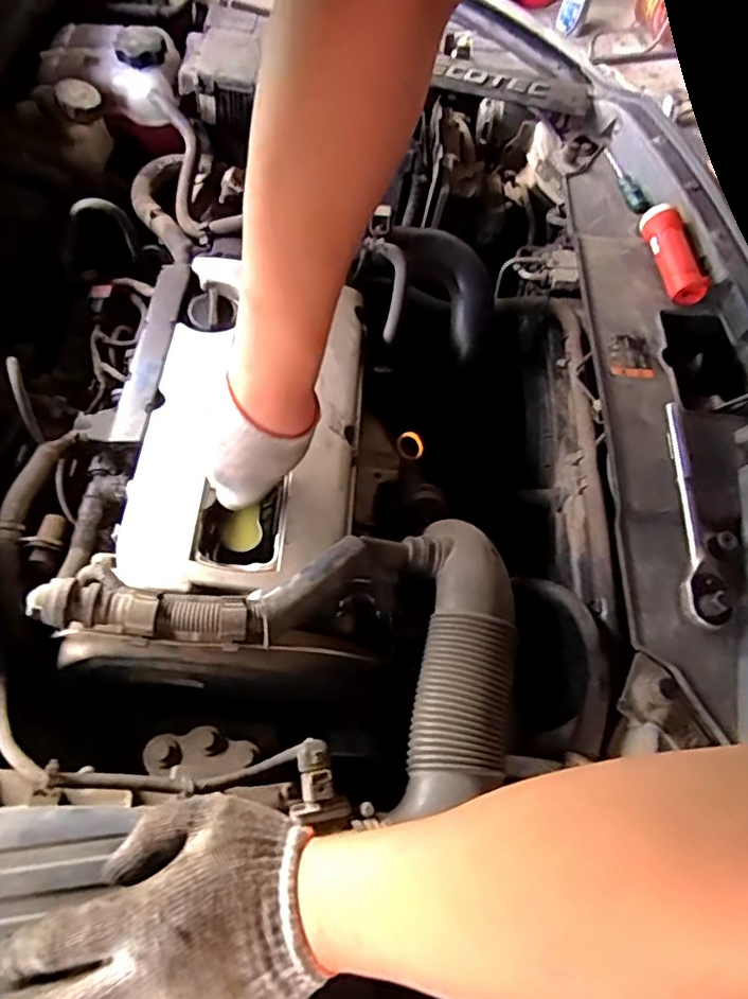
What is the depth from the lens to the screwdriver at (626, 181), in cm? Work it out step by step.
Edges: (606, 146), (643, 214)
Real size across the view: about 10.2 cm
Size in the image = sqrt((643 - 606)^2 + (214 - 146)^2) = 77 px
Focal length: about 610 px
Depth = focal length * real size / size in the image = 610 * 10.2 / 77 = 80.8 cm
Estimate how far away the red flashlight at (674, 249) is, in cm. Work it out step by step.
Edges: (651, 207), (696, 304)
Real size across the view: about 12.5 cm
Size in the image = sqrt((696 - 651)^2 + (304 - 207)^2) = 107 px
Depth = focal length * real size / size in the image = 610 * 12.5 / 107 = 71.3 cm
